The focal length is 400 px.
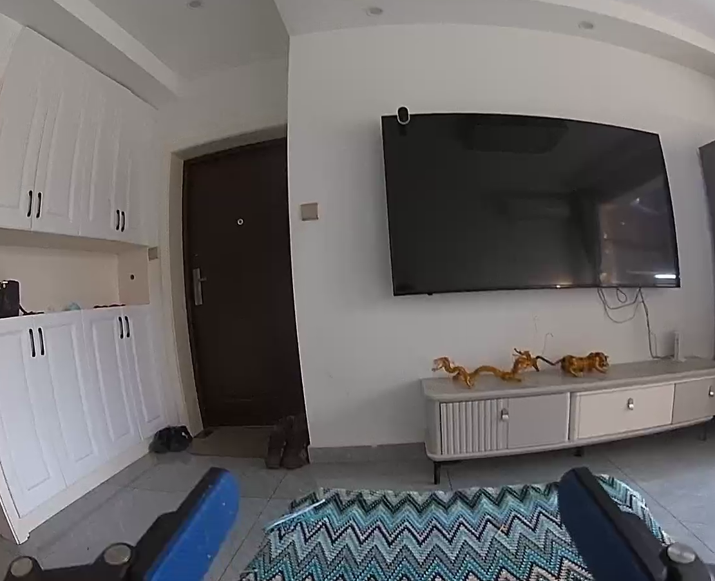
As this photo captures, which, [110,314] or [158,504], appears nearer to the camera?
[158,504]

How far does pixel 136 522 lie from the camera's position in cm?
133.5

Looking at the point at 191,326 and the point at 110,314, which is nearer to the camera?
the point at 110,314

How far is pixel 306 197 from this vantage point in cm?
193.9

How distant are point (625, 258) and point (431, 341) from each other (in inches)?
43.45

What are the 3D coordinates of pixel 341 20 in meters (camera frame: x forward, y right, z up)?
(1.887, -0.138, 1.560)

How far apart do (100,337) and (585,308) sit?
8.485 feet

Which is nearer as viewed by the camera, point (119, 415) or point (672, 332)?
point (672, 332)

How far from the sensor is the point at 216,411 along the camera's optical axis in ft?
8.490

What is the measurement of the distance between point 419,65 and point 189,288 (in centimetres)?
204.8

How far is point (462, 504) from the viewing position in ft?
1.854

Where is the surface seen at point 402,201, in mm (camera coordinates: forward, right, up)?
(1792, 198, 415)

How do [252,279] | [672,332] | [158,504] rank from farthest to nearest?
[252,279] > [672,332] > [158,504]

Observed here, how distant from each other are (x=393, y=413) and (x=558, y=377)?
0.808 m

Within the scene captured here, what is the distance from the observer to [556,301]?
176.2cm

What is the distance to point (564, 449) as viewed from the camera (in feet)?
5.475

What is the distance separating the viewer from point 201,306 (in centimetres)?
262.1

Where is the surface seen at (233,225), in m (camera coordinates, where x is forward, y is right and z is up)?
(2.599, -0.846, 0.463)

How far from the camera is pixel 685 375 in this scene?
1.416m

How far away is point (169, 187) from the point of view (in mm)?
2484

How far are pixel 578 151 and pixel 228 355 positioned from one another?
2451 mm

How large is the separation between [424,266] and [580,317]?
83.2 cm

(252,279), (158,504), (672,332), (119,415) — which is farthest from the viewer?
(252,279)
